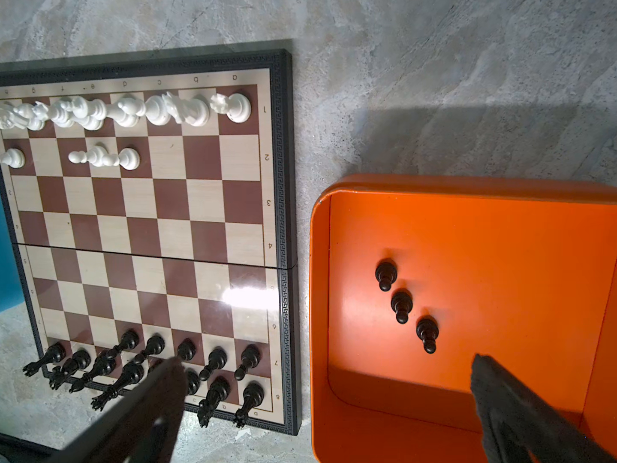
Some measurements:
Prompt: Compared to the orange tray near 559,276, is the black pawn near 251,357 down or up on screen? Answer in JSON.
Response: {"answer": "down"}

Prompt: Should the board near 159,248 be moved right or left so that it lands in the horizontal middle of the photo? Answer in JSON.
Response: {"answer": "right"}

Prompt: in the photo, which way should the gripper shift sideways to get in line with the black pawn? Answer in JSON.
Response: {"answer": "left"}

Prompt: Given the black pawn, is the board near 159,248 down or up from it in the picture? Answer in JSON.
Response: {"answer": "up"}

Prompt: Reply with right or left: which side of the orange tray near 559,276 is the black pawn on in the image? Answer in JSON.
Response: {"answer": "left"}

